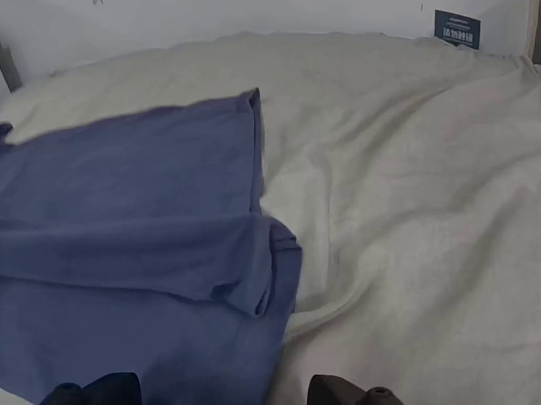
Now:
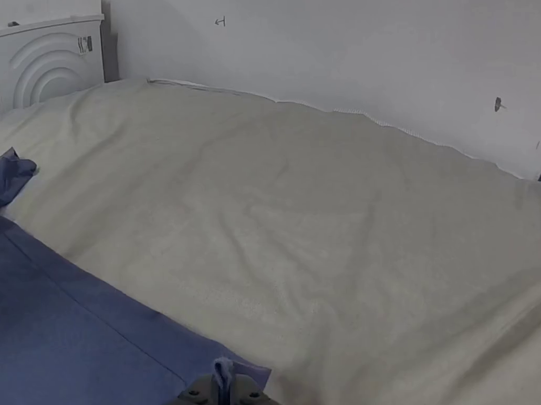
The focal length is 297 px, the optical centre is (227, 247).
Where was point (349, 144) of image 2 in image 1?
[230, 52]
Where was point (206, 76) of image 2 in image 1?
[100, 52]
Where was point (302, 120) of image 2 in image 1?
[188, 50]
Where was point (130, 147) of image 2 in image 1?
[44, 117]
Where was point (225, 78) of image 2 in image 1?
[117, 47]
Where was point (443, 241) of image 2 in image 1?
[315, 78]
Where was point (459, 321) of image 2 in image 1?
[332, 113]
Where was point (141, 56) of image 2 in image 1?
[36, 58]
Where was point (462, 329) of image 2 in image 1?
[335, 116]
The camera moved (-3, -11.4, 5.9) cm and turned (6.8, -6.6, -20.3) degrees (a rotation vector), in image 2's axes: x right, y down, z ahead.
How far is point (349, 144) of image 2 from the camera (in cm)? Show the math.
Same point in image 1: (230, 52)
Lens distortion: too large to triangulate
Depth: about 52.0 cm
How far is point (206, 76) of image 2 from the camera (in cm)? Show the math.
Same point in image 1: (100, 52)
Lens distortion: too large to triangulate
Depth: about 106.7 cm
